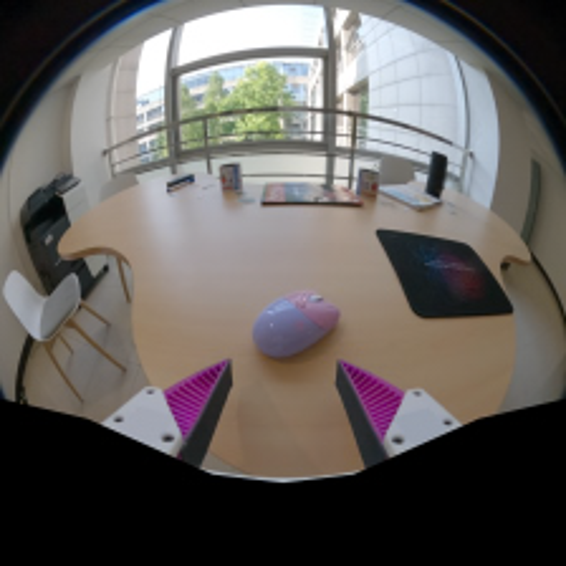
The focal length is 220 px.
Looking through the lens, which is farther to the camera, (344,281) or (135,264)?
(135,264)

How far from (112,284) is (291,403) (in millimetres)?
2061

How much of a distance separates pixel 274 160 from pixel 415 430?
2086mm

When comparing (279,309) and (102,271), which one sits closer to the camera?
(279,309)

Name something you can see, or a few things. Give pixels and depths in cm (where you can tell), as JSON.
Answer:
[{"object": "flat tray", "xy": [312, 193], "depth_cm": 60.4}, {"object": "dark box", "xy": [231, 178], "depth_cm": 63.1}, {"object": "black printer", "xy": [51, 223]}, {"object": "pale lavender computer mouse", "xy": [296, 324], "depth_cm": 21.4}, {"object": "white chair", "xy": [46, 309]}, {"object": "dark mouse mat", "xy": [445, 271], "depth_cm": 32.9}]

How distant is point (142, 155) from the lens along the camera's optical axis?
67.46 inches

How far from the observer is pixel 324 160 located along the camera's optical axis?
69.52 inches

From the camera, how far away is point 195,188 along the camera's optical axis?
2.370 ft

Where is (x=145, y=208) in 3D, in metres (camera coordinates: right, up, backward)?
(-0.465, 0.248, -0.607)

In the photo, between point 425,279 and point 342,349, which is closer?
point 342,349

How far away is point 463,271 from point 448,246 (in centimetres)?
9.7

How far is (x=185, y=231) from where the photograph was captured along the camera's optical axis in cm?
44.4

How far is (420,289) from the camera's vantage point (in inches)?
11.57

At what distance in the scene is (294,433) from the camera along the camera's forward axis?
6.25 inches

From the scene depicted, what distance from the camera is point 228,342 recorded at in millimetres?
234

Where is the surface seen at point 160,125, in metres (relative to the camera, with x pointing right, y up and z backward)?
(-1.252, 1.601, -1.526)

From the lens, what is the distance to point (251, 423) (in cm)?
16.6

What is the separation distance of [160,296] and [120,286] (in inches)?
68.07
